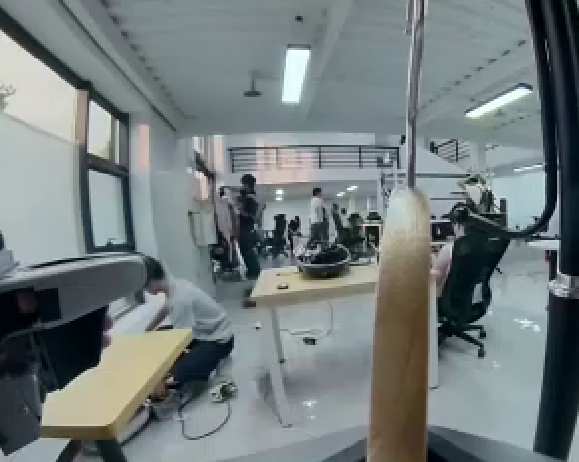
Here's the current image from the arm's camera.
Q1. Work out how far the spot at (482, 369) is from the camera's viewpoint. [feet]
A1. Estimated at 5.2 ft.

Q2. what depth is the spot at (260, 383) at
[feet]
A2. 6.6 ft from the camera.

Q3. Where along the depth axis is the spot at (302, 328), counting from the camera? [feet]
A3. Looks like 9.9 ft.

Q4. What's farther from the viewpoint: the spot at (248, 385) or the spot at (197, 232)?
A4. The spot at (197, 232) sits farther back.

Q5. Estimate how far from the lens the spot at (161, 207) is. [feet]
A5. The spot at (161, 207) sits about 12.0 ft away.

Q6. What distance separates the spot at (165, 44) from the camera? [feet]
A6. 9.1 ft or so.

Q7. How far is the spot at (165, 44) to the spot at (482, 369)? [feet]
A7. About 12.6 ft apart.

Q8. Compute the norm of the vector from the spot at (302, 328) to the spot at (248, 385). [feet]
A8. Close to 3.6 ft.

